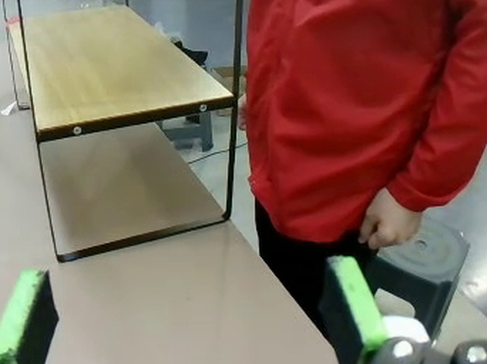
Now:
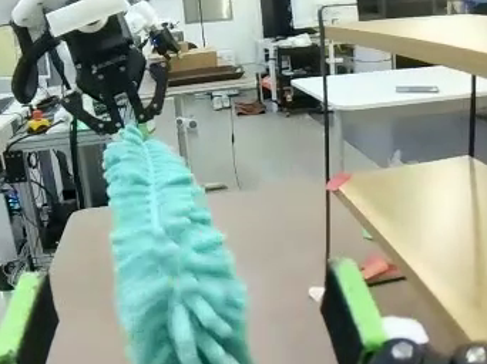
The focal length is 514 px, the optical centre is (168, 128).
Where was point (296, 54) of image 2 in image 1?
out of view
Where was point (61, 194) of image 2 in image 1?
out of view
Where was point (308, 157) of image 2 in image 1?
hidden
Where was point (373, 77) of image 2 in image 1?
out of view
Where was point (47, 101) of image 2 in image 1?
out of view
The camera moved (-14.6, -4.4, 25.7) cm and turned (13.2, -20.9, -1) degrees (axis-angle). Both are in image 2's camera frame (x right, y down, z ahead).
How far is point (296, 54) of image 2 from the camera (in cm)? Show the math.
Match in image 1: out of view, so can't triangulate
Depth: about 551.1 cm
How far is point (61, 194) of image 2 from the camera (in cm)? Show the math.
Match in image 1: out of view, so can't triangulate
Depth: about 265.8 cm
